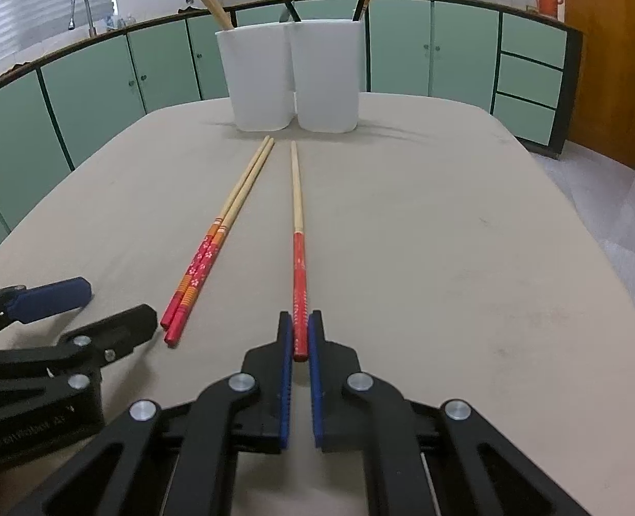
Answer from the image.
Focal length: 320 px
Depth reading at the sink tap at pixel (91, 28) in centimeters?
~110.8 centimeters
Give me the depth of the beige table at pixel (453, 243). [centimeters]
~18.6 centimeters
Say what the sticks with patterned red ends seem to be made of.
They seem to be made of wood or bamboo.
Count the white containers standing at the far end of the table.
Two
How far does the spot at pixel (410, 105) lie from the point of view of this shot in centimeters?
~38.5 centimeters
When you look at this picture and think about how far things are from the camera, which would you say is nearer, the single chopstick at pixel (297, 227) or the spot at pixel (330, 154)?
the single chopstick at pixel (297, 227)
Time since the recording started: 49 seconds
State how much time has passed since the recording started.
49 seconds
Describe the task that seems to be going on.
A gripper seems to be picking up or placing chopsticks on a table.
